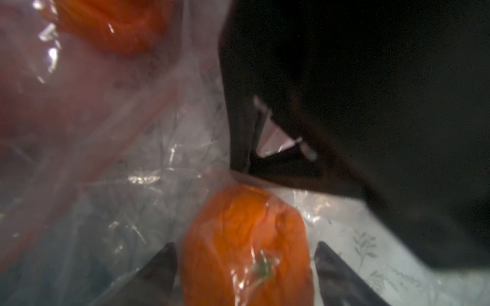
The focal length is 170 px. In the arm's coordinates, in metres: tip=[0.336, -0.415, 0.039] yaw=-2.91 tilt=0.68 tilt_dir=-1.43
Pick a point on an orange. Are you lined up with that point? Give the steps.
Orange: at (246, 238)
Where the gripper would land, going straight down: (245, 249)
Offset right in the picture ≈ -0.002 m
Offset up in the picture ≈ 0.011 m
Picture right, in the arm's axes = (cos(yaw), sin(yaw)) = (cos(-2.91), sin(-2.91)) = (-0.973, -0.230)
Picture up, in the arm's axes = (-sin(yaw), cos(yaw)) = (0.230, -0.973)
Move = offset right × picture right + offset up × picture up = -0.002 × (-0.973, -0.230) + 0.011 × (0.230, -0.973) = (0.004, -0.010) m
Goal = tip + move = (0.336, -0.415) + (0.004, -0.010) = (0.340, -0.425) m
Length of the move = √(0.004² + (-0.010)²) = 0.011 m
Lined up (within 0.02 m)? 0.011 < 0.02, so yes
